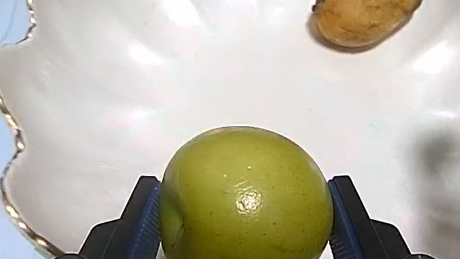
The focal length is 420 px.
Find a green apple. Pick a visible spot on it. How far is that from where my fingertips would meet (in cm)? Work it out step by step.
Where the fingertips would meet: pixel (243, 187), depth ≈ 13.1 cm
Green apple: pixel (247, 214), depth ≈ 8.6 cm
Forward = object depth - fingertip depth = 8.6 - 13.1 = -4.5 cm
Right of the fingertips ≈ 0.1 cm
Down from the fingertips ≈ -0.6 cm
Distance = sqrt(forward^2 + right^2 + down^2) = sqrt((-4.5)^2 + 0.1^2 + (-0.6)^2) = 4.5 cm
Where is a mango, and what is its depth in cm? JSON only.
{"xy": [369, 12], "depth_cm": 23.7}
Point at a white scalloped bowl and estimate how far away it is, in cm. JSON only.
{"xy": [222, 52], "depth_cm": 25.4}
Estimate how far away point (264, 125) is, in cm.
21.9
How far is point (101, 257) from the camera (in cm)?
7.6
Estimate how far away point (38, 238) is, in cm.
10.7
